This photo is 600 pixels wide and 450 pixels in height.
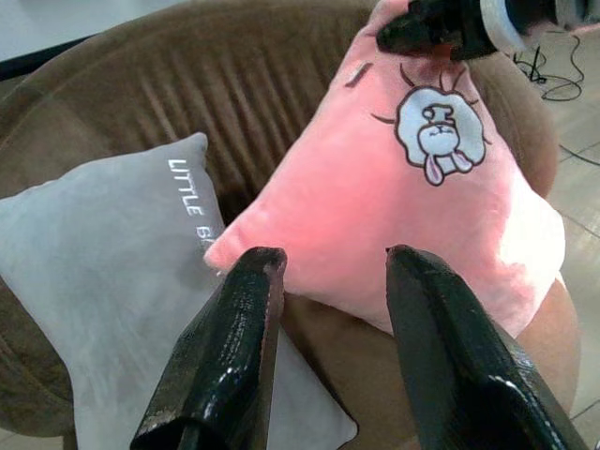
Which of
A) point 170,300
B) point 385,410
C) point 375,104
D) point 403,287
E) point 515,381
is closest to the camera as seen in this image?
point 515,381

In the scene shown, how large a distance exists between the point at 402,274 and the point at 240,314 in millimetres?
40

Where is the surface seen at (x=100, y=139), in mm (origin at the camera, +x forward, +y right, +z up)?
(539, -287, 121)

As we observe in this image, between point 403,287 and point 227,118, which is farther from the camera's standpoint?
point 227,118

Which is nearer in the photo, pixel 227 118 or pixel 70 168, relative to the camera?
pixel 70 168

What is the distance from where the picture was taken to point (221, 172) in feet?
2.04

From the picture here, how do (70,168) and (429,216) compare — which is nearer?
(429,216)

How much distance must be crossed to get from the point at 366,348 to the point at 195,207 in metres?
0.29

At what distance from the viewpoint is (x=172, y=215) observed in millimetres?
415

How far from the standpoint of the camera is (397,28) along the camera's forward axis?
1.007ft

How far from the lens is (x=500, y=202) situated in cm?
34.8

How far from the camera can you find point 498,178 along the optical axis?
1.124 feet

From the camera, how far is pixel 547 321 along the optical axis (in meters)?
0.54

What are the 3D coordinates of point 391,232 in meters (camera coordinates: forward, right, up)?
(0.329, 0.075, -0.007)

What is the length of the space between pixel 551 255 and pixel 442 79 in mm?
240

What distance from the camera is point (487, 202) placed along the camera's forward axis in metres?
0.34

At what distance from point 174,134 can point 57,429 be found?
419mm

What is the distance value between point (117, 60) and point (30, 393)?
448mm

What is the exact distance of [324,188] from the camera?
0.32 metres

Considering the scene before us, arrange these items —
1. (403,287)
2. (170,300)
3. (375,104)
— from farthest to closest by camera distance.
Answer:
(170,300), (375,104), (403,287)

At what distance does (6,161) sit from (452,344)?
57.6 cm

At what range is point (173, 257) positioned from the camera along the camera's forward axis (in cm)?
39.5

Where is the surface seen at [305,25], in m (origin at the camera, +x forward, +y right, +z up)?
(0.600, 0.003, 0.314)
